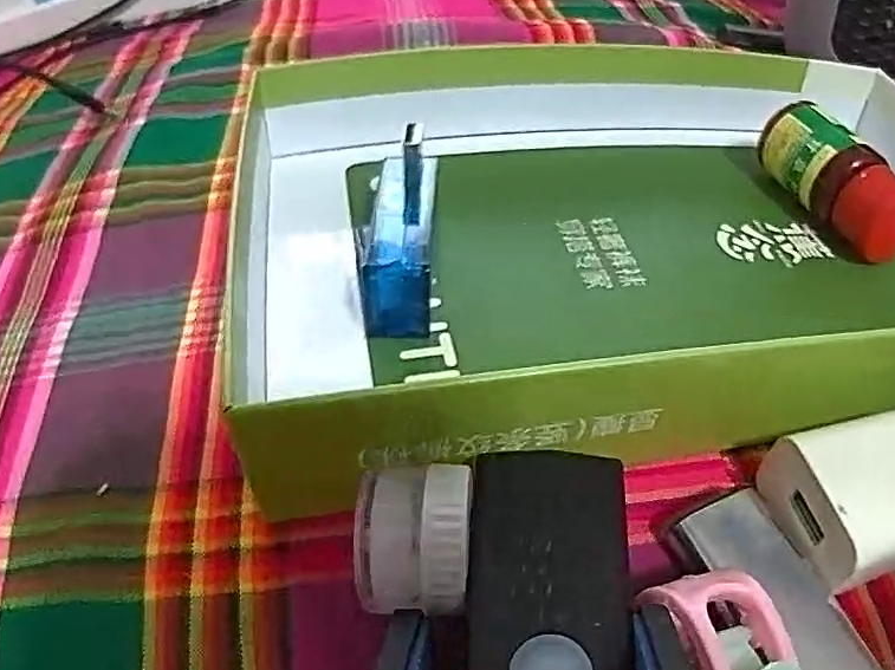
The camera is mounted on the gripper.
Query: The white round gadget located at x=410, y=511 vs the white charger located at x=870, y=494: which is smaller in real life?
Result: white round gadget
Query: Horizontally in the photo, is the path from the white charger to the white round gadget to the right or to the left?
Result: left
